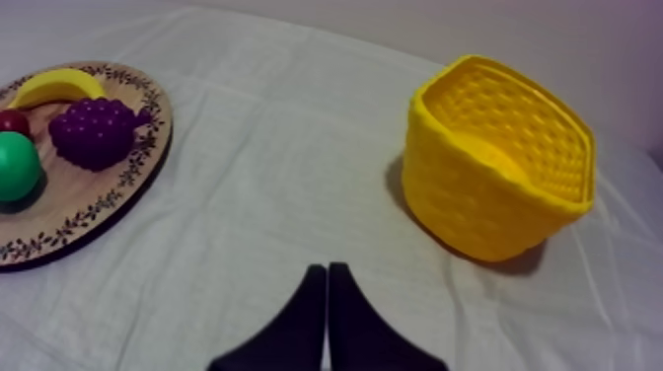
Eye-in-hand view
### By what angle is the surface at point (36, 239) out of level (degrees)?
around 8 degrees

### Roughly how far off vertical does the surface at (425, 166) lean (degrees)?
around 9 degrees

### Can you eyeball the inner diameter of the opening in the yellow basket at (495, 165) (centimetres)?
around 21.4 centimeters

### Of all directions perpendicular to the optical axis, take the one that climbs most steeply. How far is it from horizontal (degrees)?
around 44 degrees

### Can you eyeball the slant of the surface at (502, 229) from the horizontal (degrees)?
around 84 degrees

